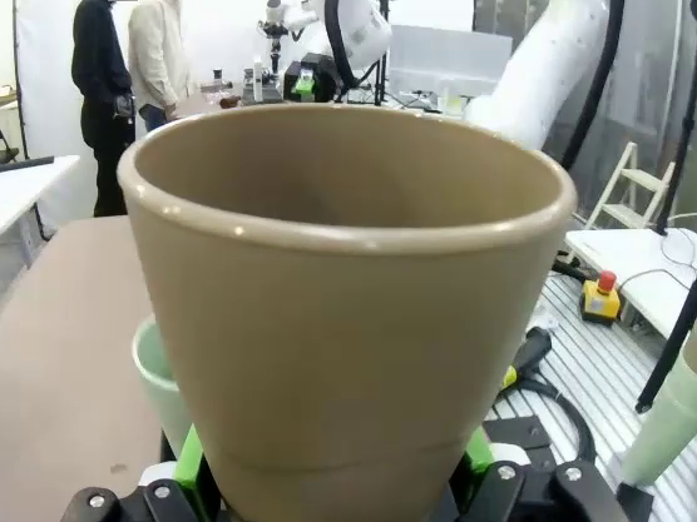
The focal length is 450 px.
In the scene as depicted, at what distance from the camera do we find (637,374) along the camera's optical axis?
0.693 meters

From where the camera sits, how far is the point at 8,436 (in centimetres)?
34.4

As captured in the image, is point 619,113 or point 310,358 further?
point 619,113

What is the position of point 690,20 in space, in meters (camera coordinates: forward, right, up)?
(1.900, 2.081, 1.467)

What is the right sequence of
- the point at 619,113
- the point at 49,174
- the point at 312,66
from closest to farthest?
1. the point at 312,66
2. the point at 49,174
3. the point at 619,113

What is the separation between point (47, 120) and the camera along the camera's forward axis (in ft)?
6.494

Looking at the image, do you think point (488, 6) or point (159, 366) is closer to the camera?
point (159, 366)

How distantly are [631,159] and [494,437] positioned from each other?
2374mm

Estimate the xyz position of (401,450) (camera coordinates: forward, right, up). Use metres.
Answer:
(0.069, 0.009, -0.031)

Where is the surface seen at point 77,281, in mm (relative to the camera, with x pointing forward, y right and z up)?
(597, -406, -29)

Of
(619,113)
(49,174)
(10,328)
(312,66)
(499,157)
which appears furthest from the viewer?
(619,113)

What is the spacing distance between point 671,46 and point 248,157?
3.157 m

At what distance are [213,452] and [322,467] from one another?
0.96 inches

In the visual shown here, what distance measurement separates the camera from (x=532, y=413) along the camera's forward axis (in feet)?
2.028

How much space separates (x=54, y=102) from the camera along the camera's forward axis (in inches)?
77.50

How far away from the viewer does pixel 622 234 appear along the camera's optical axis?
1.059m

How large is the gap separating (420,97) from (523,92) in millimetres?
1666

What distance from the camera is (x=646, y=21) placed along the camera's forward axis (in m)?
2.229

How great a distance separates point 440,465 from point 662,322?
881 mm

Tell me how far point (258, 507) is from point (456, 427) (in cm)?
4.5

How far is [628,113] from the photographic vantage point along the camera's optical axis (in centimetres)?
259.7

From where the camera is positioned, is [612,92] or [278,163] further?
[612,92]

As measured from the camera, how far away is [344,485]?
0.240 feet
